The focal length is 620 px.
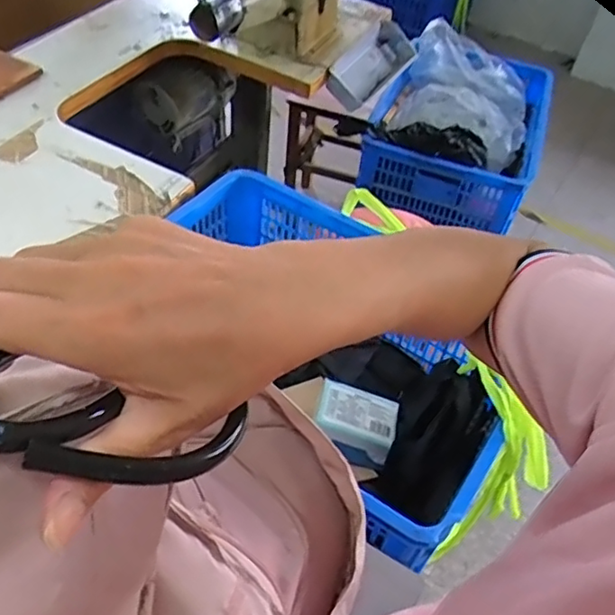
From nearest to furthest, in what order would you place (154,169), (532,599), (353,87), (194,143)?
(532,599)
(154,169)
(353,87)
(194,143)

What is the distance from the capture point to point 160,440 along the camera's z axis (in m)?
0.238

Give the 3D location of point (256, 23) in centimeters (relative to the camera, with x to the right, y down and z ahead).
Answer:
(-10.1, -56.1, 122.9)

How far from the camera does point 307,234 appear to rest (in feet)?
3.500

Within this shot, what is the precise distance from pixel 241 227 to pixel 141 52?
447 mm

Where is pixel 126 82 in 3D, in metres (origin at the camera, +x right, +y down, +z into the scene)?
(-0.378, -0.471, 1.300)

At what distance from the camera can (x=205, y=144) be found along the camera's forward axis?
1919 mm

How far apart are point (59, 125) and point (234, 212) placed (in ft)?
1.091

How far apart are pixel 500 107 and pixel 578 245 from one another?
648 millimetres

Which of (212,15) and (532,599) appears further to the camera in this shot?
(212,15)

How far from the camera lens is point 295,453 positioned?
665 mm

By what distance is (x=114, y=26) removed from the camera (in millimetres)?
1306

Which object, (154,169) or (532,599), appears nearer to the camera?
(532,599)

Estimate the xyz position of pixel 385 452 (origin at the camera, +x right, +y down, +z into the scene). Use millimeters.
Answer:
(109, 202, 869)

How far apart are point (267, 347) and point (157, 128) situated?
1372mm

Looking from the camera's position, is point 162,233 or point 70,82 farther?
point 70,82

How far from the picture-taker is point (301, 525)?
0.592 metres

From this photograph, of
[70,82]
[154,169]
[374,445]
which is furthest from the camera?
[70,82]

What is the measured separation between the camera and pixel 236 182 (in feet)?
3.541

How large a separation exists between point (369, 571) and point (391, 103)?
1.223 meters

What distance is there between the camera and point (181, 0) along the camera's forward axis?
56.90 inches

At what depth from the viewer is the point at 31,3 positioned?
1817 mm

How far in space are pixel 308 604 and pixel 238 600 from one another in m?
0.134
